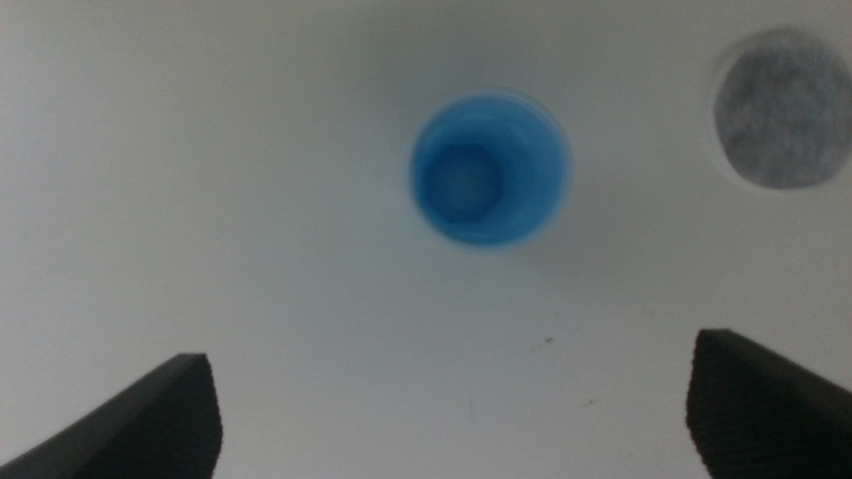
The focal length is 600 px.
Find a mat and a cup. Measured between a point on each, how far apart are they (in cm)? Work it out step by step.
Mat: at (784, 109), depth ≈ 33.5 cm
Cup: at (489, 169), depth ≈ 32.8 cm
Offset in the image plane ≈ 16.8 cm
Depth offset = 33.5 − 32.8 = 0.7 cm
Total distance = √(offset in the image plane² + depth offset²) = √(16.8² + 0.7²) = 16.8 cm
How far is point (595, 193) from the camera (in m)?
0.332
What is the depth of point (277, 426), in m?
0.325
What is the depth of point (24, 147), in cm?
31.4
